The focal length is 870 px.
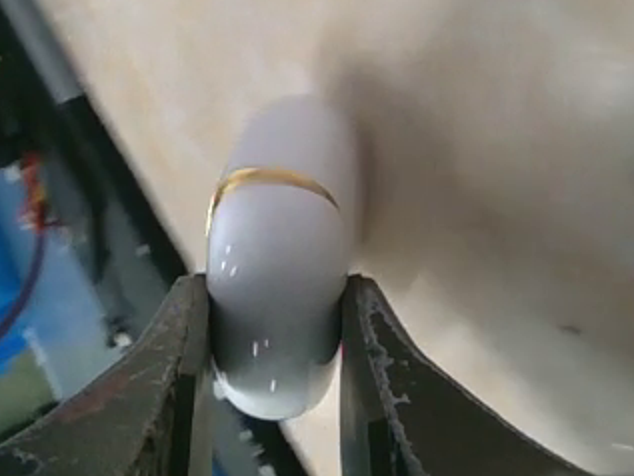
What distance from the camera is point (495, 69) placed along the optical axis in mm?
114

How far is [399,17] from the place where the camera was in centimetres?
12.8

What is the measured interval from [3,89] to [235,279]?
314mm

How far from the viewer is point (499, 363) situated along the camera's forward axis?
14.2 centimetres

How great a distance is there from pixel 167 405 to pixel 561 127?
0.058 metres

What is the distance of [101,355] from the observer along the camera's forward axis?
1.653ft

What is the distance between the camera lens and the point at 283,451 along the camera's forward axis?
0.291 meters

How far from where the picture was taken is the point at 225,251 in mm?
127

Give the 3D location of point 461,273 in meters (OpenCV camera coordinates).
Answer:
(0.023, 0.005, 0.142)

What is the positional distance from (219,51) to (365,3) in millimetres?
68

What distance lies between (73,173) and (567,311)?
11.18 inches

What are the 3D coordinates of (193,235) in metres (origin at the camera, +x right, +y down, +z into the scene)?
(-0.039, -0.001, 0.270)

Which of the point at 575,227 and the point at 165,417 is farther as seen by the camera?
the point at 575,227

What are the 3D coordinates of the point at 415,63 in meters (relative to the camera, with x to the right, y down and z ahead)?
(0.015, -0.027, 0.130)

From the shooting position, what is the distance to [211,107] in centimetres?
21.2

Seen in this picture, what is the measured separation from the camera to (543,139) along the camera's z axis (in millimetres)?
111

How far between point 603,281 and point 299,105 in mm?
63

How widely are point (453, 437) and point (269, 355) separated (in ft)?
0.165

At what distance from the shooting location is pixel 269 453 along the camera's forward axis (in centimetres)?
29.3
